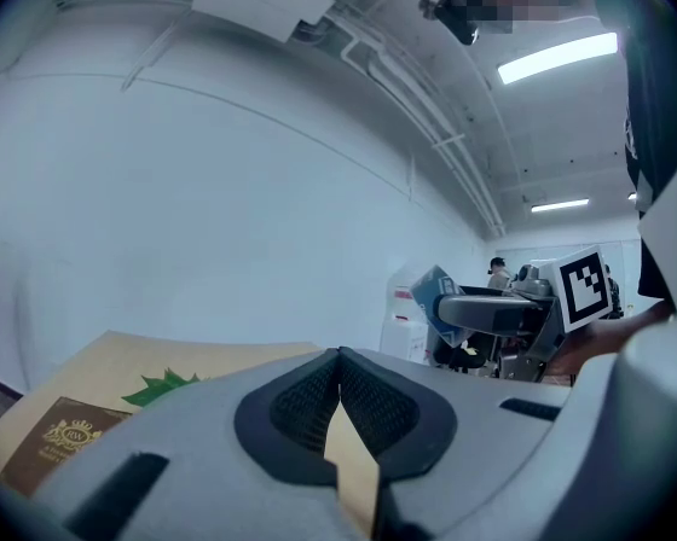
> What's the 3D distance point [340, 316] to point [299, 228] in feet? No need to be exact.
2 ft
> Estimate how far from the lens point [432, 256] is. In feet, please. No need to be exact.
7 ft
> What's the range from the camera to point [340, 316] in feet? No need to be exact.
4 ft
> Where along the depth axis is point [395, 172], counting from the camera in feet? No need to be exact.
6 ft
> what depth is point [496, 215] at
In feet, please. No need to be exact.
10 ft
